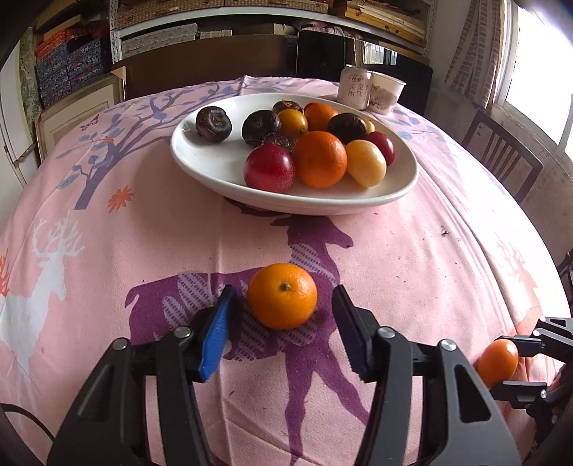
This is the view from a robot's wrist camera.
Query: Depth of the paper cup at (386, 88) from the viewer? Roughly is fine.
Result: About 32 cm.
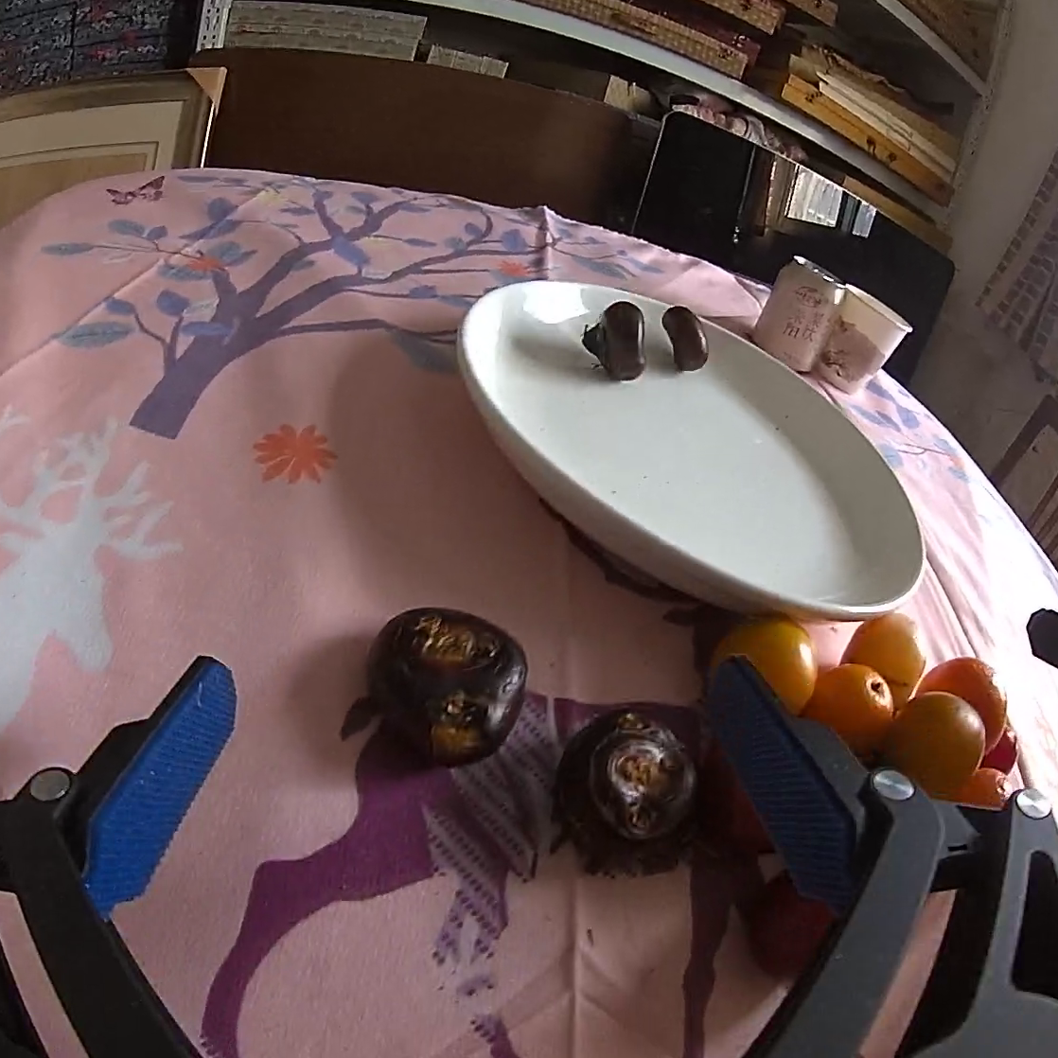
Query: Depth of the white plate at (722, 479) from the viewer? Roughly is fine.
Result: About 27 cm.
